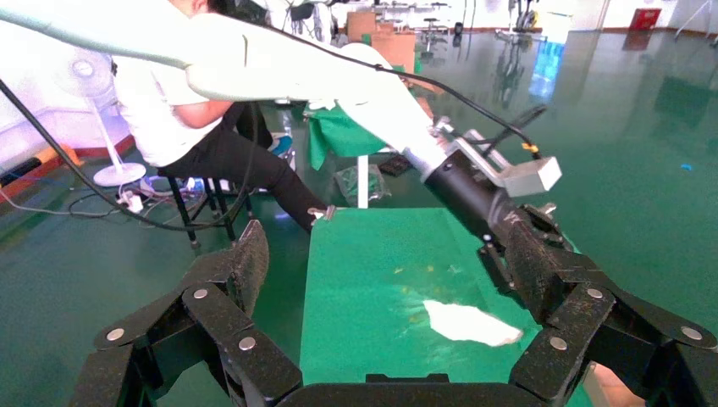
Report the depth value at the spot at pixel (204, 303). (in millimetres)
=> 93 millimetres
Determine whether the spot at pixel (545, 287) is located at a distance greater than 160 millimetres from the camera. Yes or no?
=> no
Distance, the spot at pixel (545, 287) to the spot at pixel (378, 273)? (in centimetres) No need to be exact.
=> 60 centimetres
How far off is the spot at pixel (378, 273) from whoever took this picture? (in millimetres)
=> 703 millimetres
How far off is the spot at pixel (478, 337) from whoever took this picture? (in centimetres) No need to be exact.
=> 58 centimetres
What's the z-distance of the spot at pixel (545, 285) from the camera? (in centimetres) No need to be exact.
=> 11 centimetres
